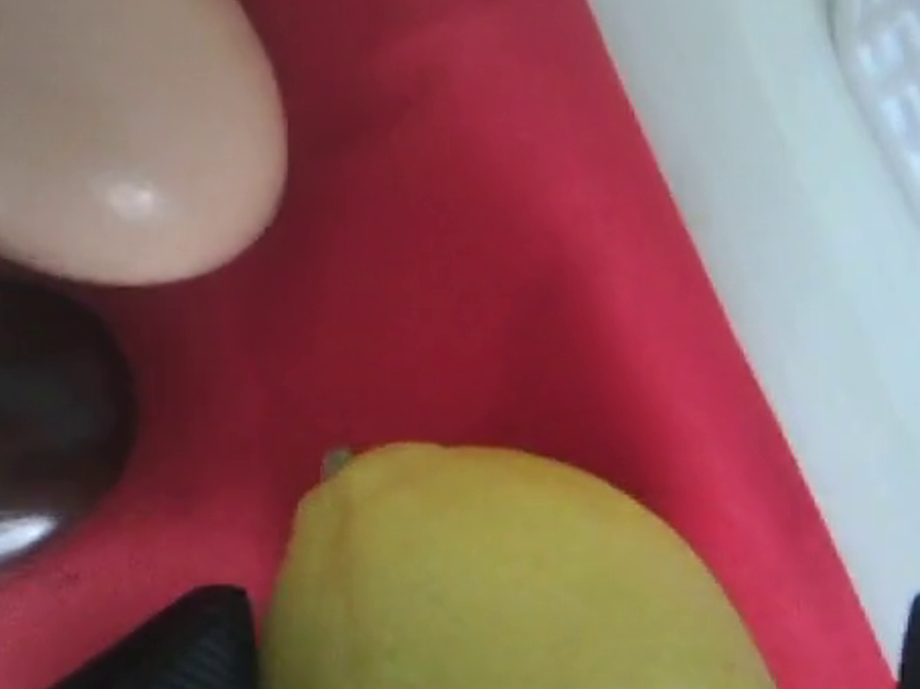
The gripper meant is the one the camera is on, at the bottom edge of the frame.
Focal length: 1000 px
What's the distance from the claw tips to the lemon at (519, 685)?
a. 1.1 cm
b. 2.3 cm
b. 2.3 cm
